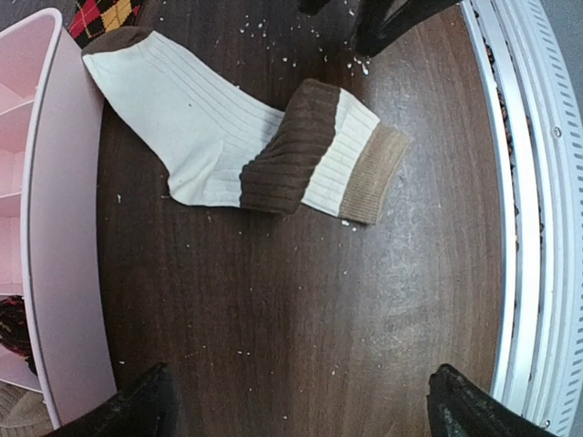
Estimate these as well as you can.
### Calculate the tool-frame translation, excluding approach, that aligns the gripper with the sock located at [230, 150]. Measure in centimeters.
The sideways and vertical offset from the gripper's axis to the sock located at [230, 150] is 4.8 centimeters to the left and 5.3 centimeters up.

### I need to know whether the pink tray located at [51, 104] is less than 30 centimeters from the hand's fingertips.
yes

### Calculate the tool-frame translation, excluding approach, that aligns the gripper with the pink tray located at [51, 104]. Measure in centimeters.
It's 14.6 centimeters to the left and 9.9 centimeters up in the gripper's frame.

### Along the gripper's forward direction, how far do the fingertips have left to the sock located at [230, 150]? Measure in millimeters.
About 134 millimeters, forward only.

